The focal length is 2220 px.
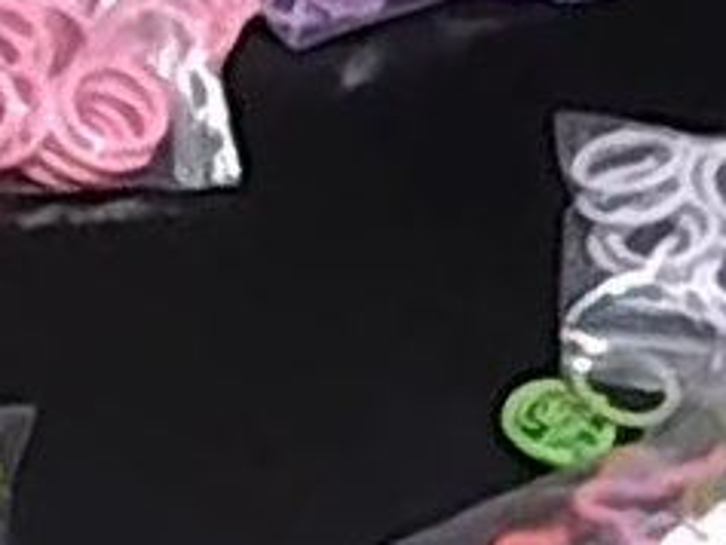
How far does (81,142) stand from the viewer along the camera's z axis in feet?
1.626

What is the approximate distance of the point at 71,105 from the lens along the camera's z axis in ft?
1.635

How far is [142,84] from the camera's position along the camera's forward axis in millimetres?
504

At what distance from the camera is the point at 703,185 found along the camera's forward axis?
0.508 metres

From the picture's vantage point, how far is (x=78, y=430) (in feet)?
2.356

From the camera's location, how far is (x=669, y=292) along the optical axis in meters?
0.488

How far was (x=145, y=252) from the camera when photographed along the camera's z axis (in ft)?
2.303

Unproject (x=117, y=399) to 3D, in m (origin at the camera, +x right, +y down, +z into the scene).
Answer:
(-0.080, 0.041, 0.718)

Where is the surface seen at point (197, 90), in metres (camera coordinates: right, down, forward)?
(-0.038, -0.042, 0.508)

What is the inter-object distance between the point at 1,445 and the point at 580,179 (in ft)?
0.497

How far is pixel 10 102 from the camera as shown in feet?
1.624

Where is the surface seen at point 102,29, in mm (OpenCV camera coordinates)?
(-59, -56, 507)

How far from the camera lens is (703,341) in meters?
0.476
